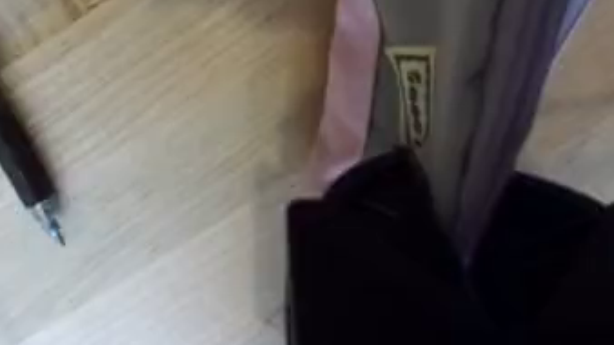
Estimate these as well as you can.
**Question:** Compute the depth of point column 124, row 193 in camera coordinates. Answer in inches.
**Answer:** Depth: 9.9 inches.

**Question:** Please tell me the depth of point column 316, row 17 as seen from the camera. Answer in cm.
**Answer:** 24.4 centimeters.

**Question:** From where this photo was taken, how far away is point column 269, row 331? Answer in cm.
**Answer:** I'd estimate 26.9 centimeters.

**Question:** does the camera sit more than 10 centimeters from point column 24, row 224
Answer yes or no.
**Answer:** Yes

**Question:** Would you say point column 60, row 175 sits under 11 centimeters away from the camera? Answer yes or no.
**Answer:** No

